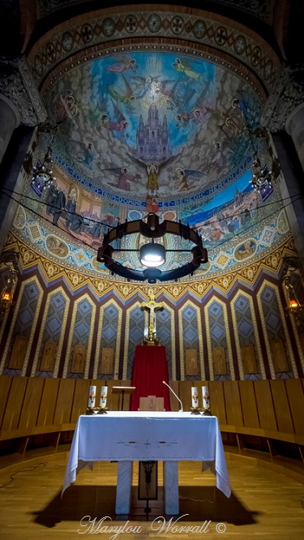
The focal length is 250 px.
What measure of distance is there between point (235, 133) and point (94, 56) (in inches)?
238

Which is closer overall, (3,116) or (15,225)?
(3,116)

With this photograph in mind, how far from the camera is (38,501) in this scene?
12.8 feet

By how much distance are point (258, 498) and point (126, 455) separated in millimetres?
2433

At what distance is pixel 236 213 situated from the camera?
34.7 ft

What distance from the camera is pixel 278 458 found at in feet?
21.2

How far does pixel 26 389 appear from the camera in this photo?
7.24 meters

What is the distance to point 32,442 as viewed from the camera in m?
7.34

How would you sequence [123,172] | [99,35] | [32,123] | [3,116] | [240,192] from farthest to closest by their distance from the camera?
[123,172] → [240,192] → [99,35] → [32,123] → [3,116]

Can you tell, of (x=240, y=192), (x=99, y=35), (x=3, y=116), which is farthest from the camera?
(x=240, y=192)

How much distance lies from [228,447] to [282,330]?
13.4 ft

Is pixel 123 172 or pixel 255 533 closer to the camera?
pixel 255 533

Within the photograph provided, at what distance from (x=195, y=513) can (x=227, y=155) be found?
11912mm

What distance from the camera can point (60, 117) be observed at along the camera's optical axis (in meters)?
10.1

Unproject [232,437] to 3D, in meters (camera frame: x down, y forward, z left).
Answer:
(5.44, 8.28, -2.61)

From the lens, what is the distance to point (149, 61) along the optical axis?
10.3 m

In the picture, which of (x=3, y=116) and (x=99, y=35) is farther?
(x=99, y=35)

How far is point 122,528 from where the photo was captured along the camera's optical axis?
311 centimetres

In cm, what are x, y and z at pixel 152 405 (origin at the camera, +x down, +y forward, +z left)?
(248, 469, 0)

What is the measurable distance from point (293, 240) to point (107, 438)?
6.42m

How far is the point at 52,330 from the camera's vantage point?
8.73m

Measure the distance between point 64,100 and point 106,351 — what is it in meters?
9.89

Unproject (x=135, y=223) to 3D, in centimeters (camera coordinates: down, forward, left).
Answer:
(-77, 422, 27)
